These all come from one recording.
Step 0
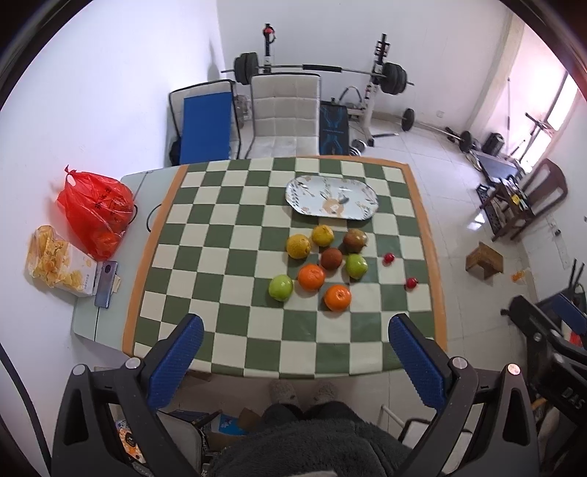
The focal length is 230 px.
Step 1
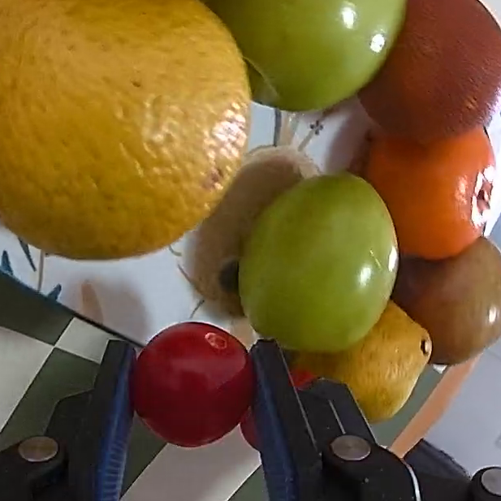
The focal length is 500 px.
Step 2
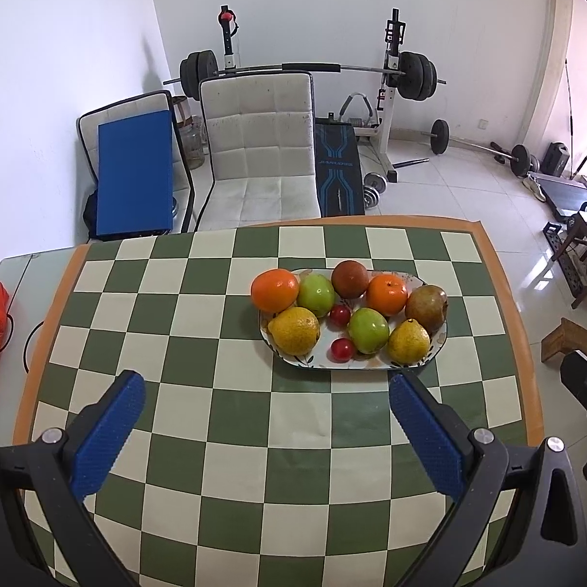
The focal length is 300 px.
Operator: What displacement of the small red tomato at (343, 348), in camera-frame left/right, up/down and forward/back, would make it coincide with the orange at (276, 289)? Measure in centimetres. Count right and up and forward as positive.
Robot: -8.8, 7.7, 0.9
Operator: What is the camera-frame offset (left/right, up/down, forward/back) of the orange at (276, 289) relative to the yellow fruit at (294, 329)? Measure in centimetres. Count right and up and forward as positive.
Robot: -2.2, 4.8, 2.3
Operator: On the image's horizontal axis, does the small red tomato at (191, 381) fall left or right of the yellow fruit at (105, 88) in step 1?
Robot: right
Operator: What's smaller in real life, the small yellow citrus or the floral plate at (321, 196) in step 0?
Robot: small yellow citrus
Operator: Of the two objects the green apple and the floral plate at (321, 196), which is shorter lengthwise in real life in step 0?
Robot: green apple
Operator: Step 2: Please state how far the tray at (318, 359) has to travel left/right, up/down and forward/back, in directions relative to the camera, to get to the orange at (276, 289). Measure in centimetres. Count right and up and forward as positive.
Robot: -5.8, 9.4, -0.4
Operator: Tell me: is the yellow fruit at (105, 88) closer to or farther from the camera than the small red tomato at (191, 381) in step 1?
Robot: closer
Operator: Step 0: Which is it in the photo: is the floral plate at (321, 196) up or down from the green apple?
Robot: up
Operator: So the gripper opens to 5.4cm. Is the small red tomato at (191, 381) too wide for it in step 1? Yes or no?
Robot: no
